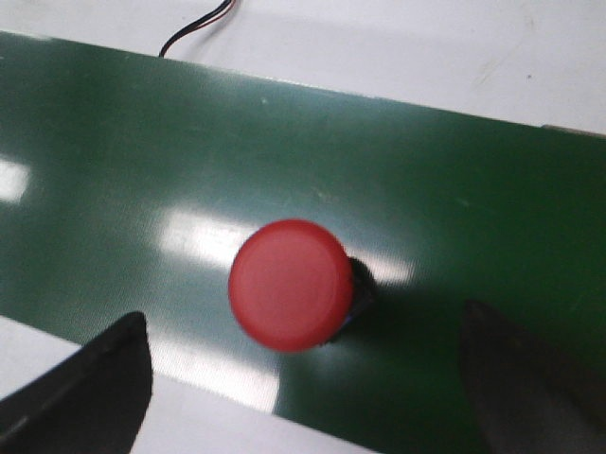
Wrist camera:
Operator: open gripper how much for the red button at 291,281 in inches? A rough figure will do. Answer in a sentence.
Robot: I'd put it at 1 inch.
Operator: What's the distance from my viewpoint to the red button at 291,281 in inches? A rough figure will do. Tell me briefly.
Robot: Looks like 4 inches.
